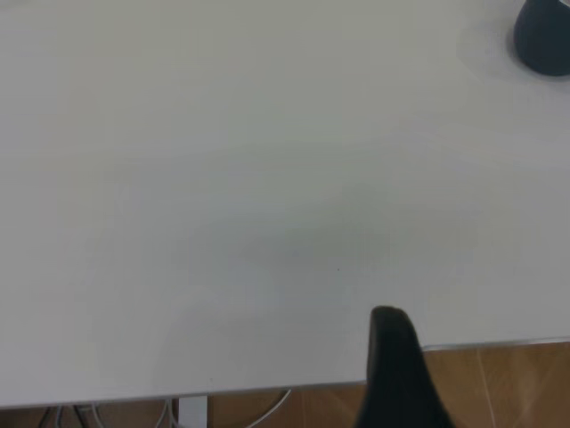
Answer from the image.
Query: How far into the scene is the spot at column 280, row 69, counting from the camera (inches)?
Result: 23.1 inches
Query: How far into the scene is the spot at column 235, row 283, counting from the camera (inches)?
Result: 18.9 inches
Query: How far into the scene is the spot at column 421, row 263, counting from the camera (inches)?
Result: 19.3 inches
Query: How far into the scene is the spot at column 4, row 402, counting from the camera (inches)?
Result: 17.3 inches
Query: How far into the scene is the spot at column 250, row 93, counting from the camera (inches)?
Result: 22.6 inches
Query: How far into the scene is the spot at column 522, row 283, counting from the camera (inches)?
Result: 19.0 inches
